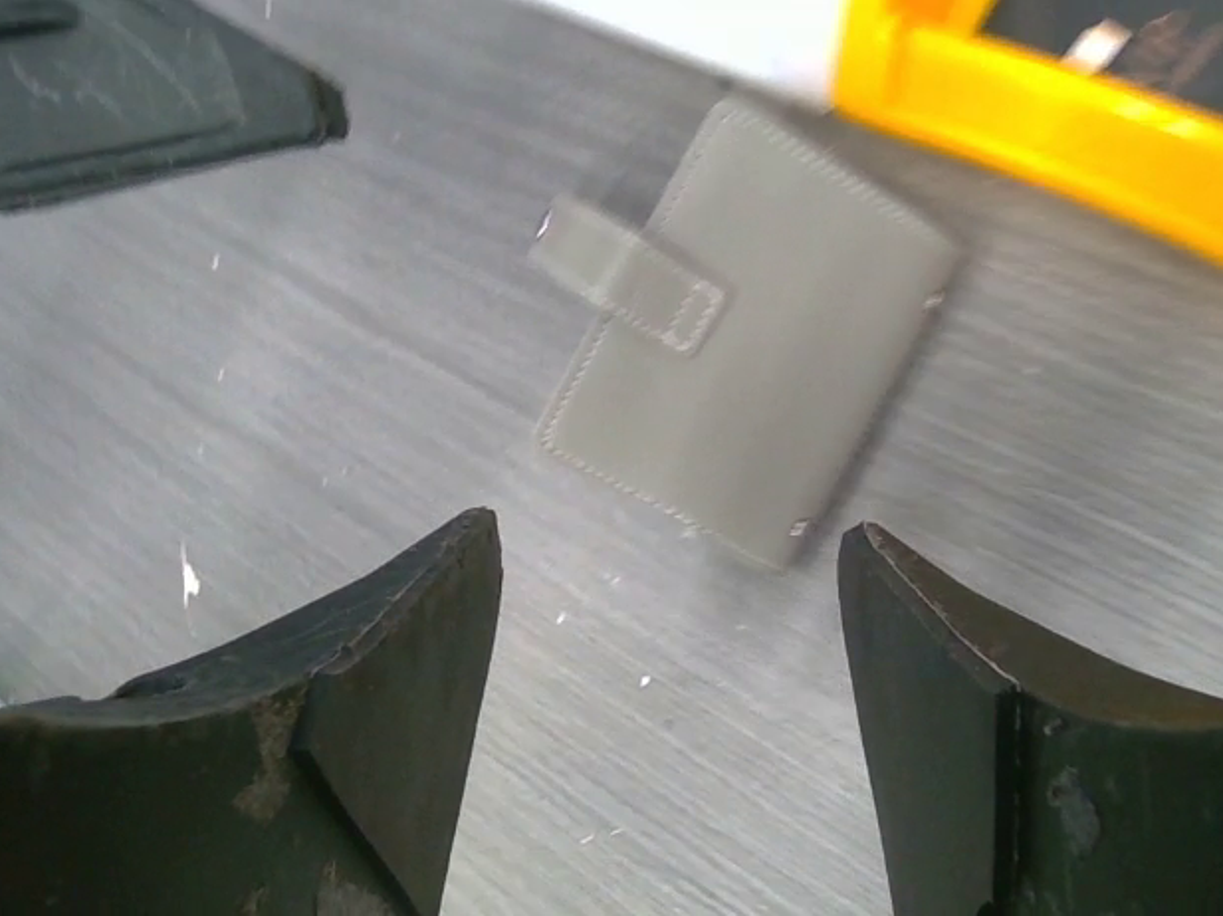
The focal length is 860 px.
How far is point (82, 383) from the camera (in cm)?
36.3
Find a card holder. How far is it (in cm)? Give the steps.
Location: (776, 280)
Edges: (615, 486), (807, 144)
Size in the image = sqrt((807 - 615)^2 + (486 - 144)^2) = 392 px
Real size: about 10.1 cm
Depth = focal length * real size / size in the image = 860 * 10.1 / 392 = 22.2 cm
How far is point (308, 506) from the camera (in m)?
0.318
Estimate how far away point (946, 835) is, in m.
0.090
